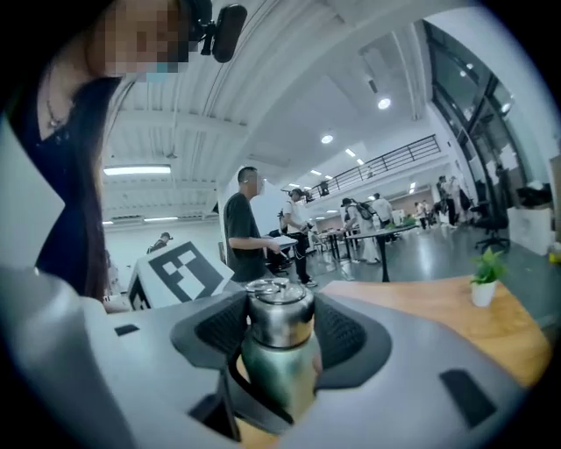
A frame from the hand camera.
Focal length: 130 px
**What depth would a depth sensor at the camera report for the point at [302, 275]? Answer in m.**
Around 2.26 m.

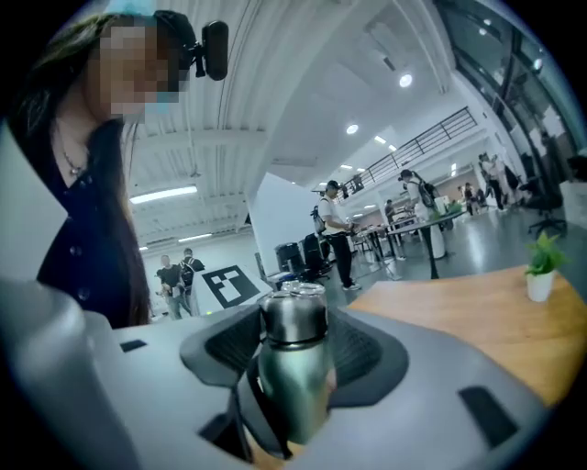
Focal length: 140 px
**What depth would a depth sensor at the camera report for the point at [354, 284]? Answer in m.**
Around 2.16 m.

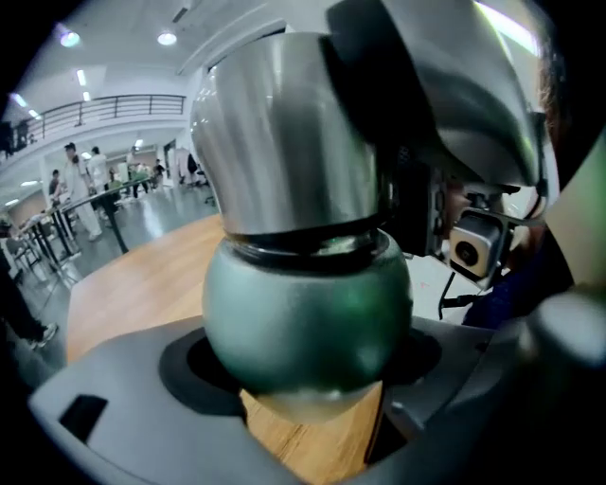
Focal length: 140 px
**What depth would a depth sensor at the camera report for the point at [204, 268]? Answer in m.**
Around 0.29 m.

